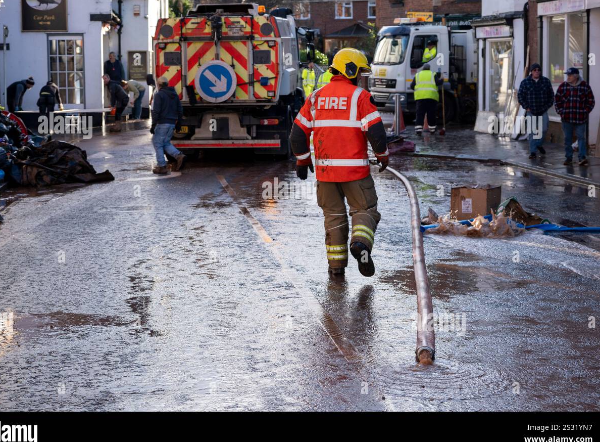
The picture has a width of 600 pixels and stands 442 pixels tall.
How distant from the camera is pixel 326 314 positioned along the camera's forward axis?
707 centimetres

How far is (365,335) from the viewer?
6.52 metres

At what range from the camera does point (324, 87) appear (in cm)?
829

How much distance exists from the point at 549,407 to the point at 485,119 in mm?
20824

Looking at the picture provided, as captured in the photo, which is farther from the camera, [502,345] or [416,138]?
[416,138]

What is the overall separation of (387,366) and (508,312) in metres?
1.66

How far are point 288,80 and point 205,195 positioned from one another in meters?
5.53

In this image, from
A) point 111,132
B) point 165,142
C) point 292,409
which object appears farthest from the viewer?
point 111,132

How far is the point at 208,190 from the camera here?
14381 mm

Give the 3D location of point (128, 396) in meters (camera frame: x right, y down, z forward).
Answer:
(-0.96, 0.98, 5.31)

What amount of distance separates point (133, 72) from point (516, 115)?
714 inches

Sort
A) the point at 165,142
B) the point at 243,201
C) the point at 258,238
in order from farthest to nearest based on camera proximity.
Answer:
the point at 165,142 > the point at 243,201 > the point at 258,238

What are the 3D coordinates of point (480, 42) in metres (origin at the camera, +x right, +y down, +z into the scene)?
(5.08, -5.03, 26.95)

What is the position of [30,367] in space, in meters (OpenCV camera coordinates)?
(-1.67, 0.91, 5.89)

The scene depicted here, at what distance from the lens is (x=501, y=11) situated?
25448 millimetres

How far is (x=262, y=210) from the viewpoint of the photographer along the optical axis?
40.3 ft

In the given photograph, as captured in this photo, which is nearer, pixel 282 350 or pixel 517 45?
pixel 282 350

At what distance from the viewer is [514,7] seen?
24685 millimetres

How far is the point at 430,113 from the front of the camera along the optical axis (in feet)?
82.5

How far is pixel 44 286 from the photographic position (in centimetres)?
807

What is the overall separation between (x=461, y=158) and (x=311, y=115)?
435 inches

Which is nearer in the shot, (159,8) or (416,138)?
(416,138)
